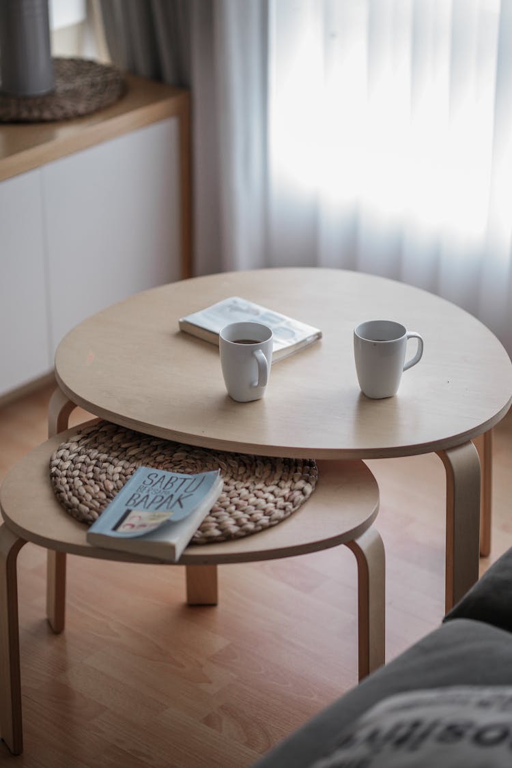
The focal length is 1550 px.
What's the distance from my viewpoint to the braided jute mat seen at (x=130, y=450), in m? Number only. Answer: 2.256
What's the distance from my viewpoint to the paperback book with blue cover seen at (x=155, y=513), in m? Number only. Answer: 2.064
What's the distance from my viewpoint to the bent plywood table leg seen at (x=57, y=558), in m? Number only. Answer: 2.482
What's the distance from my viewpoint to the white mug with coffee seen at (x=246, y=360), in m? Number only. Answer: 2.217
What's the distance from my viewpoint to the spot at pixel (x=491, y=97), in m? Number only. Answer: 2.962
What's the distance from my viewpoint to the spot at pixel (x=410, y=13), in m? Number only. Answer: 2.986
